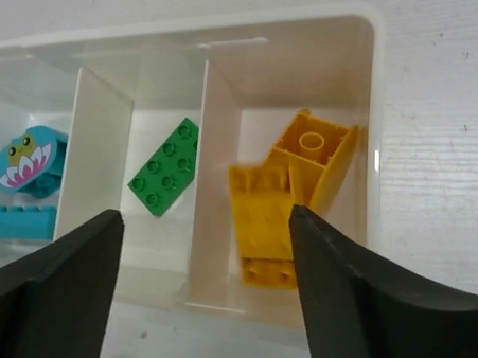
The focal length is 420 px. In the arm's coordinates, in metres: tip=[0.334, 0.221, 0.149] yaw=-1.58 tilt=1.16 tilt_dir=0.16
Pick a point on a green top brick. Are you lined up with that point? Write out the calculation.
Green top brick: at (167, 173)
Spot straight below the gripper: (262, 233)
Offset right in the image ≈ -0.075 m
Offset up in the image ≈ 0.047 m
Image right, in the arm's axes = (cos(yaw), sin(yaw)) = (cos(-1.58), sin(-1.58)) = (-0.009, -1.000)
Image up, in the arm's axes = (-sin(yaw), cos(yaw)) = (1.000, -0.009)
Move = offset right × image right + offset up × image up = -0.075 × (-0.009, -1.000) + 0.047 × (1.000, -0.009) = (0.048, 0.075) m
New position = tip + move = (0.334, 0.221) + (0.048, 0.075) = (0.382, 0.296) m
Length of the move = √(0.048² + 0.075²) = 0.089 m
Lined up (within 0.02 m)? 0.089 ≥ 0.02, so no
